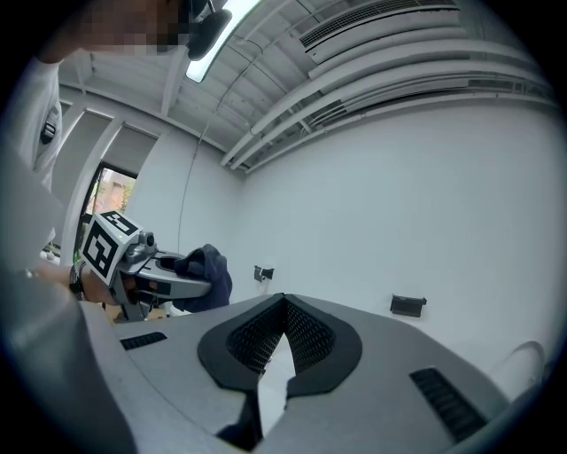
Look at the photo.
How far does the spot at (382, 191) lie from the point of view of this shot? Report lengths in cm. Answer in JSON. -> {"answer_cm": 73.2}
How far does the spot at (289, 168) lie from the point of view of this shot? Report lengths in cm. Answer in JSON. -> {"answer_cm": 144.2}
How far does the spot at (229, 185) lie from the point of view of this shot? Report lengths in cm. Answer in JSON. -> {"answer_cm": 202.9}
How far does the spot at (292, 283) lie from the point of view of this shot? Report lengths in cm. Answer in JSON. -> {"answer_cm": 101.6}
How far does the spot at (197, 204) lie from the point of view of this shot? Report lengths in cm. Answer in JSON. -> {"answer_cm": 166.5}
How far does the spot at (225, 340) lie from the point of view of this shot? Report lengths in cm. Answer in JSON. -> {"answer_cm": 5.0}
